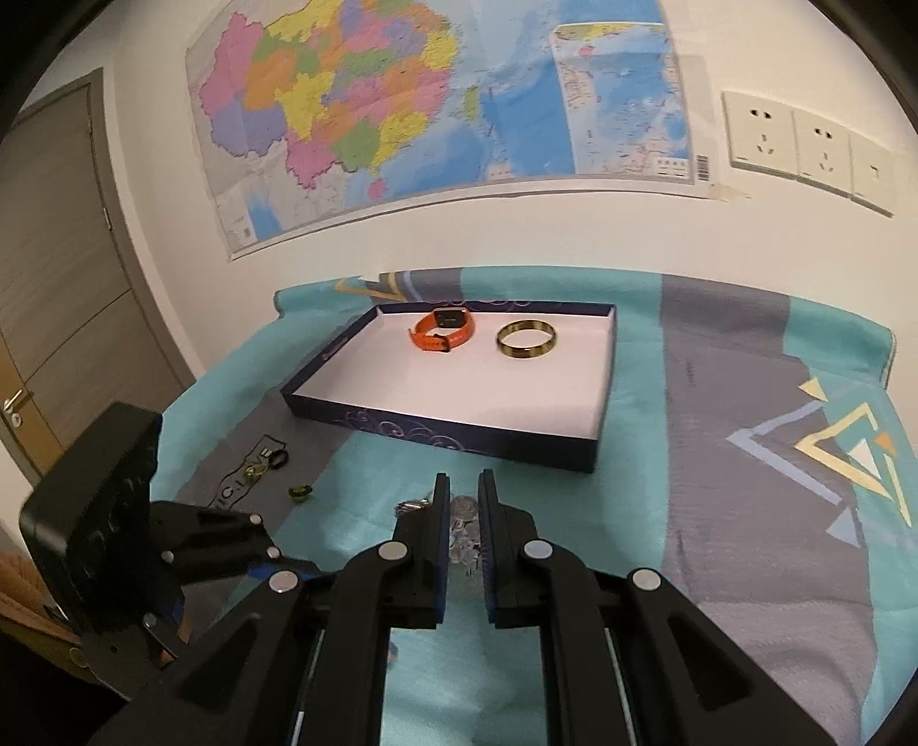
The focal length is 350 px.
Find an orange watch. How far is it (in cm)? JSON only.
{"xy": [457, 319], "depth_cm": 39.5}
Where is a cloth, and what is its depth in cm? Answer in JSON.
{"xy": [757, 472], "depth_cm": 17.3}
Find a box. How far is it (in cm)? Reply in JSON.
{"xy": [470, 397], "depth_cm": 30.2}
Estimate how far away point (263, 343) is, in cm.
52.9
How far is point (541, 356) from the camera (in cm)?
32.6
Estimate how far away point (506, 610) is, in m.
0.067
